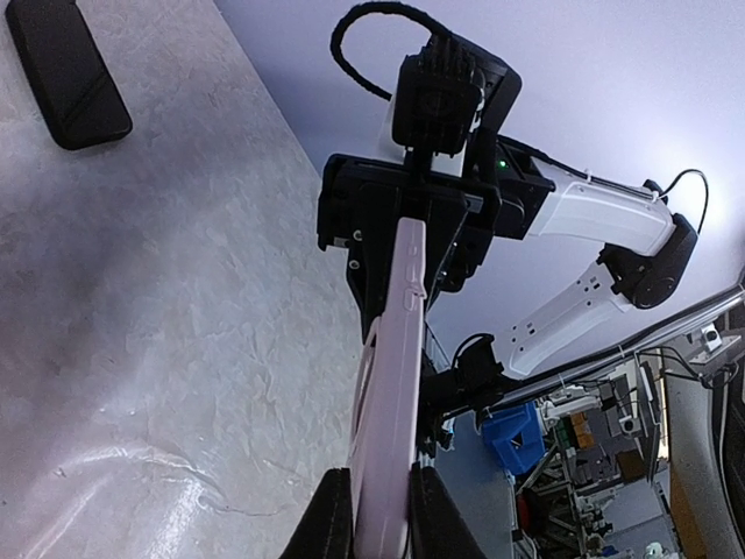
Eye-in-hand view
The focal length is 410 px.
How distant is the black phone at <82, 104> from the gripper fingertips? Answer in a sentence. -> The gap from the gripper tips to the black phone at <82, 104> is around 12.0 inches.
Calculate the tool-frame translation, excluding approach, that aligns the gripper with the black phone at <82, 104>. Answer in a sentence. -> To center the black phone at <82, 104> on the tool axis, the gripper moves 8.2 inches left and 4.0 inches up.
